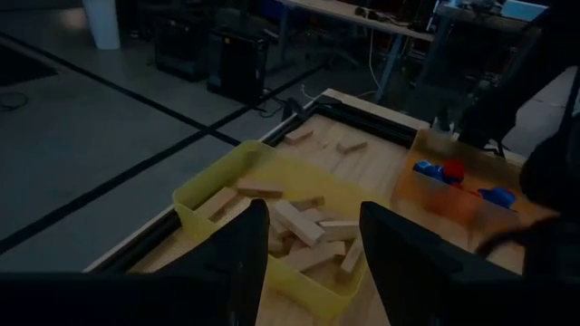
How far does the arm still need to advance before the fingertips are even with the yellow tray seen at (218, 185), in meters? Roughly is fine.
Roughly 0.33m ahead of the tips.
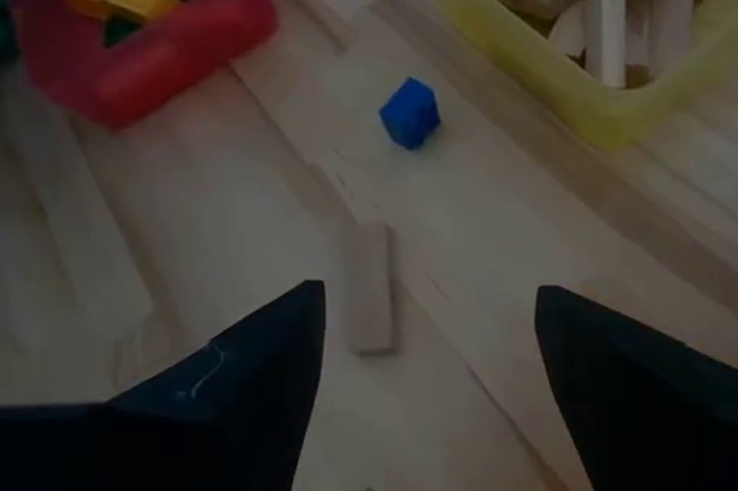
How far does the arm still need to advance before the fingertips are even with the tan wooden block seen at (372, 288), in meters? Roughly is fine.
Roughly 0.16m ahead of the tips.
